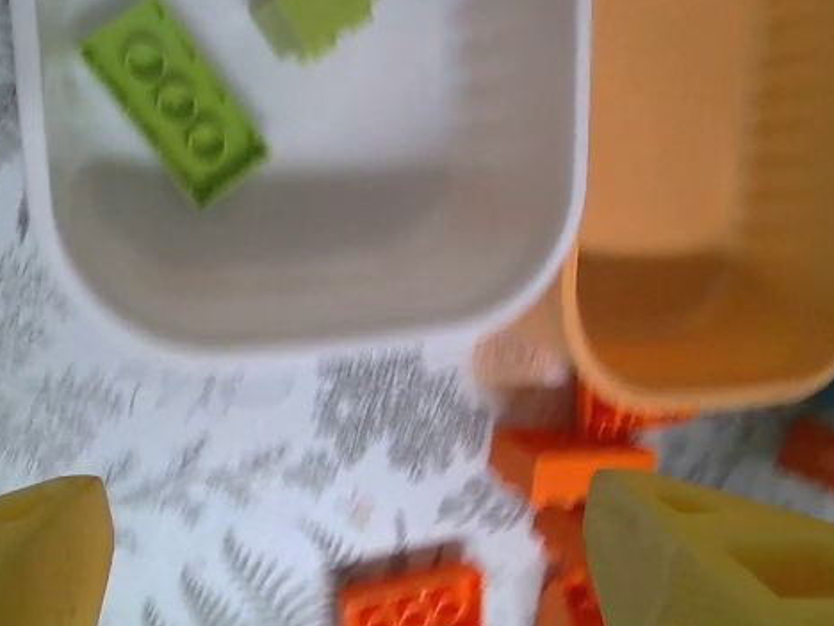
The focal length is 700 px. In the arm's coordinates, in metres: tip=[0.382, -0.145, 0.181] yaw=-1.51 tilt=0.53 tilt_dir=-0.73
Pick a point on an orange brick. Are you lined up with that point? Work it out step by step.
Orange brick: pixel (546, 462)
Spot straight below the gripper: (204, 348)
Error right in the image ≈ 0.140 m
Error up in the image ≈ -0.068 m
Image right, in the arm's axes = (cos(yaw), sin(yaw)) = (cos(-1.51), sin(-1.51)) = (0.061, -0.998)
Image up, in the arm's axes = (-sin(yaw), cos(yaw)) = (0.998, 0.061)
Move = error right × image right + error up × image up = 0.140 × (0.061, -0.998) + (-0.068) × (0.998, 0.061) = (-0.059, -0.144) m
New position = tip + move = (0.382, -0.145) + (-0.059, -0.144) = (0.323, -0.289) m
Length of the move = √((-0.059)² + (-0.144)²) = 0.156 m
Lined up (within 0.02 m)? 0.156 ≥ 0.02, so no
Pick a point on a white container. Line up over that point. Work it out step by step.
White container: pixel (410, 211)
Spot straight below the gripper: (204, 348)
Error right in the image ≈ 0.092 m
Error up in the image ≈ 0.032 m
Image right, in the arm's axes = (cos(yaw), sin(yaw)) = (cos(-1.51), sin(-1.51)) = (0.061, -0.998)
Image up, in the arm's axes = (-sin(yaw), cos(yaw)) = (0.998, 0.061)
Move = error right × image right + error up × image up = 0.092 × (0.061, -0.998) + 0.032 × (0.998, 0.061) = (0.038, -0.090) m
New position = tip + move = (0.382, -0.145) + (0.038, -0.090) = (0.420, -0.235) m
Length of the move = √(0.038² + (-0.090)²) = 0.098 m
Already lined up (within 0.02 m)? 0.098 ≥ 0.02, so no
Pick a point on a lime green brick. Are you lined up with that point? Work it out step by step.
Lime green brick: pixel (145, 59)
Spot straight below the gripper: (204, 348)
Error right in the image ≈ -0.007 m
Error up in the image ≈ 0.085 m
Image right, in the arm's axes = (cos(yaw), sin(yaw)) = (cos(-1.51), sin(-1.51)) = (0.061, -0.998)
Image up, in the arm's axes = (-sin(yaw), cos(yaw)) = (0.998, 0.061)
Move = error right × image right + error up × image up = -0.007 × (0.061, -0.998) + 0.085 × (0.998, 0.061) = (0.084, 0.012) m
New position = tip + move = (0.382, -0.145) + (0.084, 0.012) = (0.466, -0.133) m
Length of the move = √(0.084² + 0.012²) = 0.085 m
Lined up (within 0.02 m)? 0.085 ≥ 0.02, so no
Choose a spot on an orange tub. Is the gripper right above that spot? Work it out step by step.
Orange tub: pixel (724, 275)
Spot straight below the gripper: (204, 348)
Error right in the image ≈ 0.261 m
Error up in the image ≈ -0.003 m
Image right, in the arm's axes = (cos(yaw), sin(yaw)) = (cos(-1.51), sin(-1.51)) = (0.061, -0.998)
Image up, in the arm's axes = (-sin(yaw), cos(yaw)) = (0.998, 0.061)
Move = error right × image right + error up × image up = 0.261 × (0.061, -0.998) + (-0.003) × (0.998, 0.061) = (0.013, -0.261) m
New position = tip + move = (0.382, -0.145) + (0.013, -0.261) = (0.395, -0.406) m
Length of the move = √(0.013² + (-0.261)²) = 0.261 m
Lined up (within 0.02 m)? 0.261 ≥ 0.02, so no
